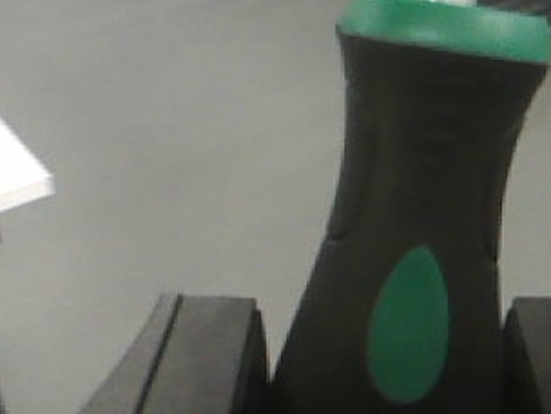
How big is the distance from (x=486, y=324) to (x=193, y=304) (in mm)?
34

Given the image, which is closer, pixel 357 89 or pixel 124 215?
pixel 357 89

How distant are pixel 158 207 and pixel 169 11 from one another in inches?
45.17

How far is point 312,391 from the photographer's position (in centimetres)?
10.2

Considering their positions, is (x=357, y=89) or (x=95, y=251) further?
(x=95, y=251)

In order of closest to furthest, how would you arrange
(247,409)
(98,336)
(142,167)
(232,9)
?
(247,409) < (98,336) < (142,167) < (232,9)

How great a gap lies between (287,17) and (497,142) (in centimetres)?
292.2

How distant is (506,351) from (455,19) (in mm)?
38

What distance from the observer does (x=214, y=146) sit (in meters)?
2.290

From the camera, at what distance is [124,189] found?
2.152 m

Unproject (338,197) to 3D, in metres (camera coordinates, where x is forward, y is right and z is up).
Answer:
(0.106, 0.007, 0.001)

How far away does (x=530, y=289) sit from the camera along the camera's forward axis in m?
1.752

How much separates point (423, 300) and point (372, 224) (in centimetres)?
1.0

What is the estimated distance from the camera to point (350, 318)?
101 millimetres

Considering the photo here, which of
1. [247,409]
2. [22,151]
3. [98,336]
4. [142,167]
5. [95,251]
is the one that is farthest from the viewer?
[142,167]

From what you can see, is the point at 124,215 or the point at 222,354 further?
the point at 124,215

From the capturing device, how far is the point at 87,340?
1.745 m

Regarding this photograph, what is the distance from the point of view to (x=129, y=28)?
9.575ft

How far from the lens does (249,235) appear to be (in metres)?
1.976

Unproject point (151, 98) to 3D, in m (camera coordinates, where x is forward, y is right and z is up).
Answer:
(2.515, -0.340, 0.299)

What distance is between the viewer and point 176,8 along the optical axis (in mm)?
3048

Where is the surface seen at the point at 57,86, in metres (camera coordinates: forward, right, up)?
(2.605, -0.609, 0.343)
